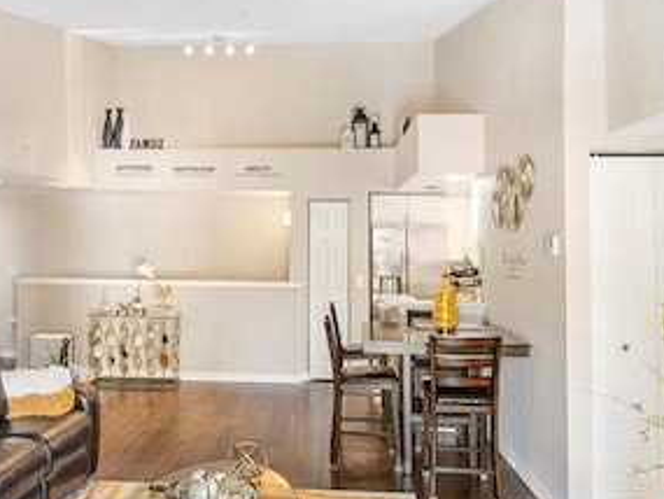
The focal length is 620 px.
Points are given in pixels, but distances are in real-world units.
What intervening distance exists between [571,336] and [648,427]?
0.62 m

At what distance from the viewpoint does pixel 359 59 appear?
23.2 feet

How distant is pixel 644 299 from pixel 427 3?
260cm

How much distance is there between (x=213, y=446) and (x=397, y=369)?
1.52m

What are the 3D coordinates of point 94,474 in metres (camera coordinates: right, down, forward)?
(-1.58, 1.48, 3.99)

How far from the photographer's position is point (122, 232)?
7.07 metres

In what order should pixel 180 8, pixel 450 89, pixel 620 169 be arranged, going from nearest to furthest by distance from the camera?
pixel 620 169
pixel 180 8
pixel 450 89

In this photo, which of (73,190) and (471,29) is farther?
(73,190)

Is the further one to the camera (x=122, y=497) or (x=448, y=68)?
(x=448, y=68)

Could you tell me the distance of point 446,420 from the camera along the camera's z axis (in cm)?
456

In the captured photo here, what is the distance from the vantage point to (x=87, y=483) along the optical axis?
3825mm

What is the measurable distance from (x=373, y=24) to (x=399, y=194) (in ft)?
6.52

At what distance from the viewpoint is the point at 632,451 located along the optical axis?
3650 millimetres

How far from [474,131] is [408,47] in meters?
2.42

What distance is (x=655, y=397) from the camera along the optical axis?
3.61 metres

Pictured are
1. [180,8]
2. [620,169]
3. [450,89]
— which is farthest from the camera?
[450,89]

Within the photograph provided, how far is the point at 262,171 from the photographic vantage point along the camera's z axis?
6.76 metres

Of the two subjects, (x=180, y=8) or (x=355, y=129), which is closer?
(x=180, y=8)

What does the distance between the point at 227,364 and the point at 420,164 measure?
10.6 ft

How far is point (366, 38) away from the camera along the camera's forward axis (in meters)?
6.03

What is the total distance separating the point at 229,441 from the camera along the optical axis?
483 centimetres

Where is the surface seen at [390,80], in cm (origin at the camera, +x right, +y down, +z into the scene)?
(62, -191, 707)

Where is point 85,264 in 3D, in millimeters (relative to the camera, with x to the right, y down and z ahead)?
(-2927, 174, 7054)
